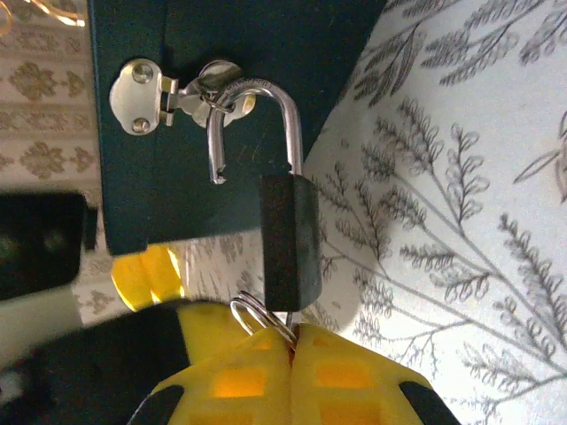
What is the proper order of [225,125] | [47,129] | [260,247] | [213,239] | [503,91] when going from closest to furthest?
1. [503,91]
2. [225,125]
3. [260,247]
4. [213,239]
5. [47,129]

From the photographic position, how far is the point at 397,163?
0.327 feet

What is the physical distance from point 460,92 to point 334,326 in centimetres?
9.4

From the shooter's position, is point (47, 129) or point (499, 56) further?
point (47, 129)

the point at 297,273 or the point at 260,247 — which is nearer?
the point at 297,273

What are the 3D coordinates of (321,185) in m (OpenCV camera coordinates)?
(0.014, -0.010, 0.134)

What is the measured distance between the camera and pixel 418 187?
0.09m

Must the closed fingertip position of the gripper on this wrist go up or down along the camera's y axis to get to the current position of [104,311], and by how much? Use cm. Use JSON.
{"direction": "down", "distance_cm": 16.4}

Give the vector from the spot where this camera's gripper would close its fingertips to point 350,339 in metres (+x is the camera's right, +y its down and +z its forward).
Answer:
(0.023, 0.012, 0.034)

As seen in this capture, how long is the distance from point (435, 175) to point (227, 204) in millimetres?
79

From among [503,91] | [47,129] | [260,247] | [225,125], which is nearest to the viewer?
[503,91]

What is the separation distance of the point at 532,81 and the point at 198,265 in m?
0.29

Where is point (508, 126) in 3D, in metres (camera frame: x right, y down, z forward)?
(0.047, -0.018, 0.072)

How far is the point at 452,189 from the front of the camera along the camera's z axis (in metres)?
0.09

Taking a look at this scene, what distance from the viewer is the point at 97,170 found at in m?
0.68

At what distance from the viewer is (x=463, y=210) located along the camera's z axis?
0.08 meters

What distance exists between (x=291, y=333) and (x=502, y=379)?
0.05 m

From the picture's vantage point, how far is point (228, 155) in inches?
4.54

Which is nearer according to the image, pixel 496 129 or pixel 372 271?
pixel 496 129

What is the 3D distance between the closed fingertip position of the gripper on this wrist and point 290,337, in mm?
13

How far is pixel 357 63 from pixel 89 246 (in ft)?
0.42

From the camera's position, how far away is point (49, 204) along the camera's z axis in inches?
5.04

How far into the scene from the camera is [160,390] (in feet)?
0.20

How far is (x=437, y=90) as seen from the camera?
0.281ft

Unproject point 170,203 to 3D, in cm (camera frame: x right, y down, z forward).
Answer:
(-4.1, -0.3, 12.1)

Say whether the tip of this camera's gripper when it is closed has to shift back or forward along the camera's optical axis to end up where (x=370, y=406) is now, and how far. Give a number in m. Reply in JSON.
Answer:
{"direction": "back", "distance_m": 0.036}

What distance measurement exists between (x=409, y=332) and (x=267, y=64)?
87 mm
